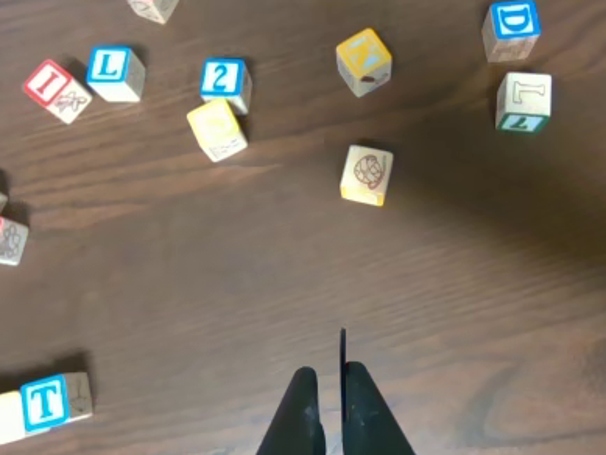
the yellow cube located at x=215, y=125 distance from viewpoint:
35.4 centimetres.
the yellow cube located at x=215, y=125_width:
3.0 centimetres.
